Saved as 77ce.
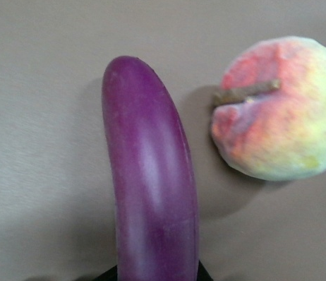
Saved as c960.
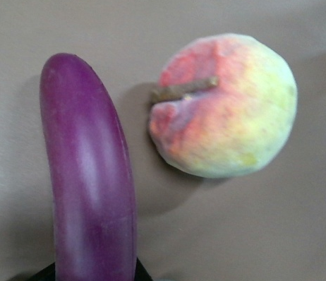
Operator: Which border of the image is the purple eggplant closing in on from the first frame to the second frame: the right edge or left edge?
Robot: Left edge.
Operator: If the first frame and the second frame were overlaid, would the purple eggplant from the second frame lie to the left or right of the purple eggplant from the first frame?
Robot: Left.
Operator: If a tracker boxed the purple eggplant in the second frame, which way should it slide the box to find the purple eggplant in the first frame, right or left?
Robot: Right.
